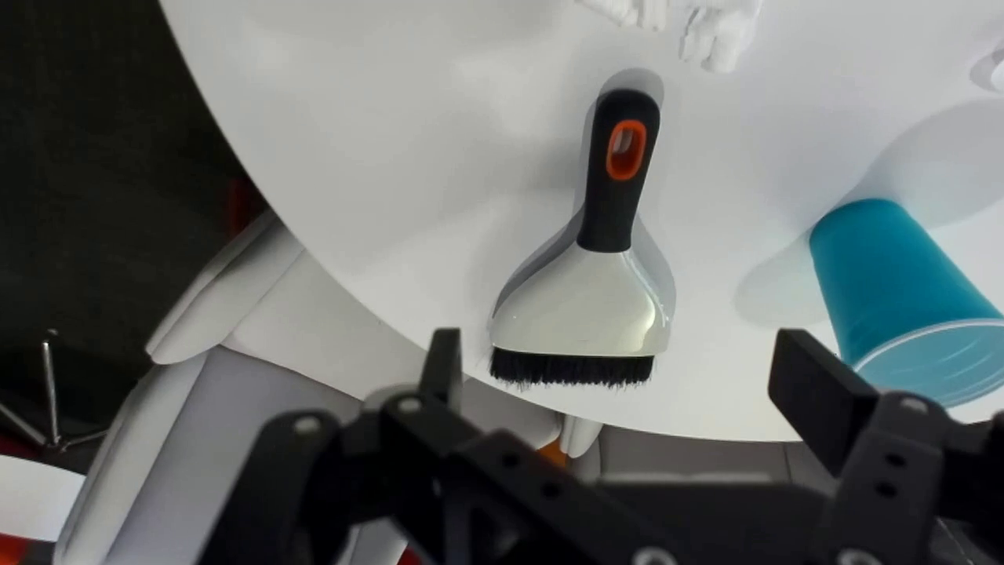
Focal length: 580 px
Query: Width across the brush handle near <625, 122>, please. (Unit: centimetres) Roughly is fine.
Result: 3 cm
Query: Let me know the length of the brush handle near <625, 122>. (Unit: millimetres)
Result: 103 mm
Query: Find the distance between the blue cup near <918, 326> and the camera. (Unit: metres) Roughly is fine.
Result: 0.30 m
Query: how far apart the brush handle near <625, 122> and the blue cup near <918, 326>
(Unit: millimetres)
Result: 187 mm
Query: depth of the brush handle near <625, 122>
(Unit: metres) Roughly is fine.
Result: 0.32 m
